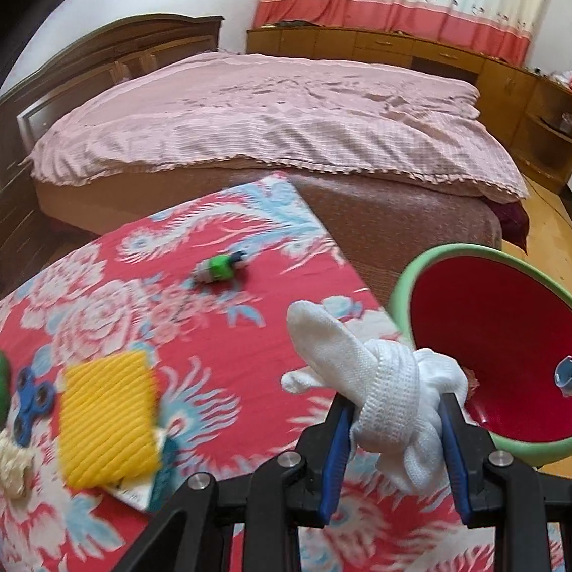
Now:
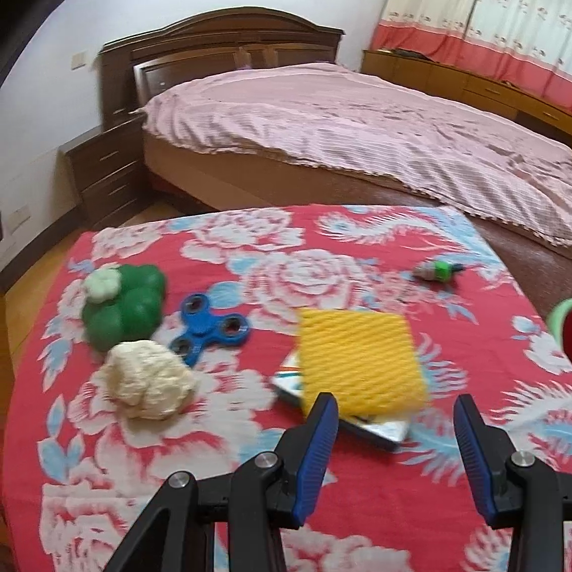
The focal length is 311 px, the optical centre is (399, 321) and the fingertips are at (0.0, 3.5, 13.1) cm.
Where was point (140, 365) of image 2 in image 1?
out of view
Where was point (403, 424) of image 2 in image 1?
[148, 487]
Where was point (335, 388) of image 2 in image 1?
[77, 459]
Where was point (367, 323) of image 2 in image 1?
[111, 370]
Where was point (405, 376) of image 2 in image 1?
[131, 435]
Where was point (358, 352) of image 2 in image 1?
[98, 411]
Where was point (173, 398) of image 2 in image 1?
[17, 478]
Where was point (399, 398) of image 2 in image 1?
[127, 462]
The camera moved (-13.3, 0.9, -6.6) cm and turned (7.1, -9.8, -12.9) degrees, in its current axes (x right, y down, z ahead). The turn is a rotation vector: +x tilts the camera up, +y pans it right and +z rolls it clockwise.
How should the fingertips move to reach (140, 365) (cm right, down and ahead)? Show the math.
Match in image 1: out of view, so can't triangulate
Depth ~ 14.0 cm
Right of the camera ~ -16.0 cm
Down from the camera ~ 2.8 cm
Offset = (right, down, depth) - fingertips = (-16.0, 2.8, 14.0) - (0.0, 3.5, 13.1) = (-16.0, -0.7, 0.9) cm
Would the fingertips close on that exact spot? no
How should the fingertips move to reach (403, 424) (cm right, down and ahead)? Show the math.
Match in image 1: (148, 487)
Lens distortion: too large to triangulate
Depth ~ 18.1 cm
Right of the camera ~ 0.2 cm
Down from the camera ~ 6.2 cm
Offset = (right, down, depth) - fingertips = (0.2, 6.2, 18.1) - (0.0, 3.5, 13.1) = (0.2, 2.7, 5.0) cm
Would the fingertips close on that exact spot? no
